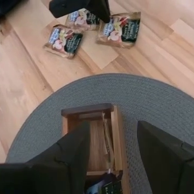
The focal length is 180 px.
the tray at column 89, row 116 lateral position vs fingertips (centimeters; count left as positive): 2.3
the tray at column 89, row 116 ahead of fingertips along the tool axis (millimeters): 123
